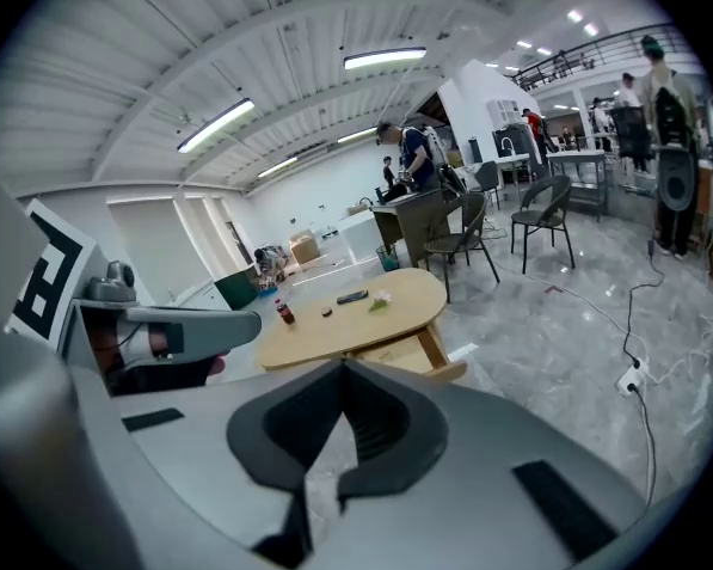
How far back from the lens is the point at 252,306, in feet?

The point at 252,306 has a depth from the camera of 10 ft.

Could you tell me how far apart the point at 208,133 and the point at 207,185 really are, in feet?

The point at 207,185 lies at a distance from the point at 208,133 of about 8 ft.

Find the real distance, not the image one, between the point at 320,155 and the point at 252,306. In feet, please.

The estimated distance from the point at 252,306 to the point at 320,155 is 15 ft.

